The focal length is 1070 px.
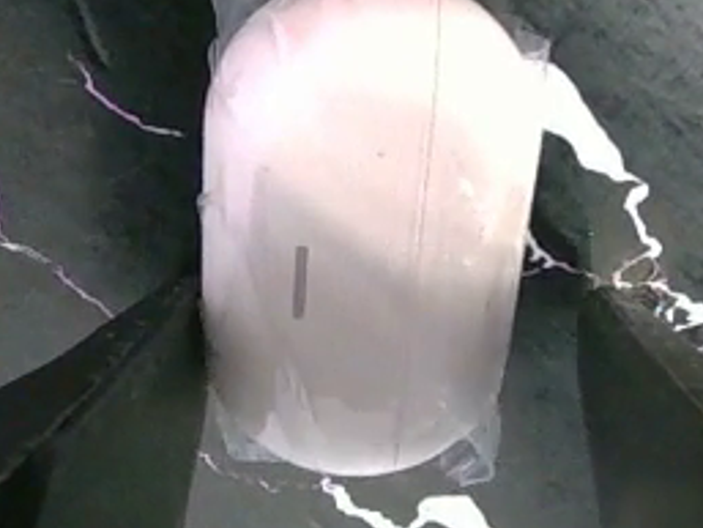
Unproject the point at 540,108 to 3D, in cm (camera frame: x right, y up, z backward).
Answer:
(2.5, 2.0, -13.7)

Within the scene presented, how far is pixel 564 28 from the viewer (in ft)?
0.44

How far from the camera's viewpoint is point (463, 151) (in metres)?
0.12

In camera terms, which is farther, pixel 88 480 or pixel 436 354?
pixel 436 354

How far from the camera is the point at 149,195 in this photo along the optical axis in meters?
0.15

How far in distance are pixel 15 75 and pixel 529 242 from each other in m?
0.07

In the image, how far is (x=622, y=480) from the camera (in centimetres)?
12.1

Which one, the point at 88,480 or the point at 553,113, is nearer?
the point at 88,480

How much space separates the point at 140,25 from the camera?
5.28 inches

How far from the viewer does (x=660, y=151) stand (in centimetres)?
14.4

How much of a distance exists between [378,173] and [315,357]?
0.081 feet

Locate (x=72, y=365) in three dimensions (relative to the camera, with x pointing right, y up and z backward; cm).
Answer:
(-2.8, -1.0, -10.9)

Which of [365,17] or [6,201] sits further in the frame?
[6,201]

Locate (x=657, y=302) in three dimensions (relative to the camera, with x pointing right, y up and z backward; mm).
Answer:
(45, -6, -156)

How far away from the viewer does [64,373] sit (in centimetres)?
10.8

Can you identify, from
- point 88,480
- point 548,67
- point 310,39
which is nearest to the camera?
point 88,480

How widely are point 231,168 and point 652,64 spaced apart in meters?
0.06

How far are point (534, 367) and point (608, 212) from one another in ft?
0.09

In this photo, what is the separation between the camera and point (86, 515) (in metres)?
0.10

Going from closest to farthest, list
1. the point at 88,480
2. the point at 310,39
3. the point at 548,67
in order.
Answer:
the point at 88,480 < the point at 310,39 < the point at 548,67

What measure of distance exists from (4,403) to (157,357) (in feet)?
0.07

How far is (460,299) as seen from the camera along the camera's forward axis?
0.13 meters
